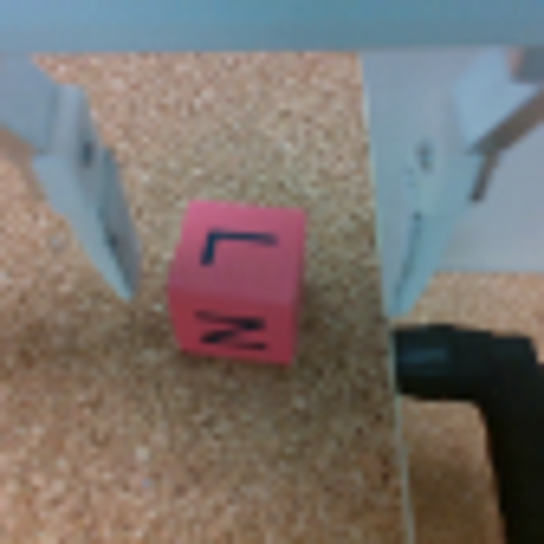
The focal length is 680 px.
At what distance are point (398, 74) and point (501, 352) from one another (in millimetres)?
245

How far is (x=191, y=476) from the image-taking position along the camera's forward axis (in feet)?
0.602

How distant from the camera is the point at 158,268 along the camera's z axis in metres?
0.228

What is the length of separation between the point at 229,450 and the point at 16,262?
0.327ft

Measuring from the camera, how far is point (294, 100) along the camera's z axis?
0.929 ft

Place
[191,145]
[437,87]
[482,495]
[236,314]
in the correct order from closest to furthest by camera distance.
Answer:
1. [236,314]
2. [191,145]
3. [482,495]
4. [437,87]

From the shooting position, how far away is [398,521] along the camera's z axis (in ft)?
0.582

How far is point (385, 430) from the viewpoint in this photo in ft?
0.634

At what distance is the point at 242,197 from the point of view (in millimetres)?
249

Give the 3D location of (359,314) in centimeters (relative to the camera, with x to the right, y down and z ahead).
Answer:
(2.6, 1.3, 21.8)

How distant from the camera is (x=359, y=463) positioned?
0.186 m

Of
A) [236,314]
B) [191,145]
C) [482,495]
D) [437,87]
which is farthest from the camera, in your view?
[437,87]

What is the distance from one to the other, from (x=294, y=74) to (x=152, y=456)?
0.582 feet

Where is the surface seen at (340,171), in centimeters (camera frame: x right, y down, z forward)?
(2.3, -3.8, 25.8)

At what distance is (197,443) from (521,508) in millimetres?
133

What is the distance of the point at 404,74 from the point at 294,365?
12.33 inches

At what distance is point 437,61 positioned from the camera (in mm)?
449

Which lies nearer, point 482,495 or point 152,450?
point 152,450

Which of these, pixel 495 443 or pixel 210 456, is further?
pixel 495 443

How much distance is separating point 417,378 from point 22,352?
15.5 cm

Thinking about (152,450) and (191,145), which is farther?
(191,145)

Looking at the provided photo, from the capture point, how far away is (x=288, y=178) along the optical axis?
0.837ft

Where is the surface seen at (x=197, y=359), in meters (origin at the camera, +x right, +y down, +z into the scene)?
(-0.024, 0.026, 0.206)
